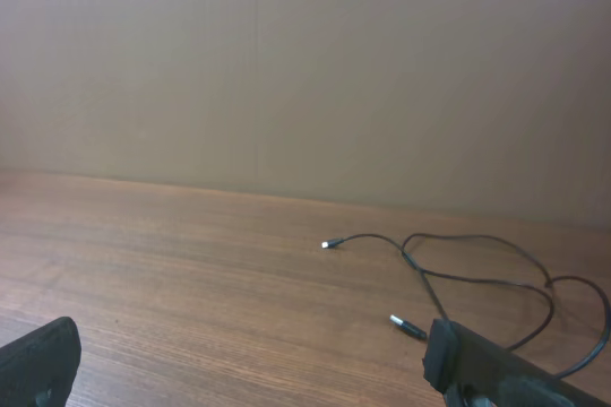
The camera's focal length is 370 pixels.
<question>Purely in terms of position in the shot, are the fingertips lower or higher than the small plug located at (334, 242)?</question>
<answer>Lower.</answer>
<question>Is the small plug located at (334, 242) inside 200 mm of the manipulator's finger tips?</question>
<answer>No.</answer>
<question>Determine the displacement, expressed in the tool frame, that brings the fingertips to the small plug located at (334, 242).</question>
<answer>100 mm to the right, 186 mm down, 363 mm forward.</answer>
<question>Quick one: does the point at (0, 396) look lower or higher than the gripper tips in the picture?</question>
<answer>Lower.</answer>
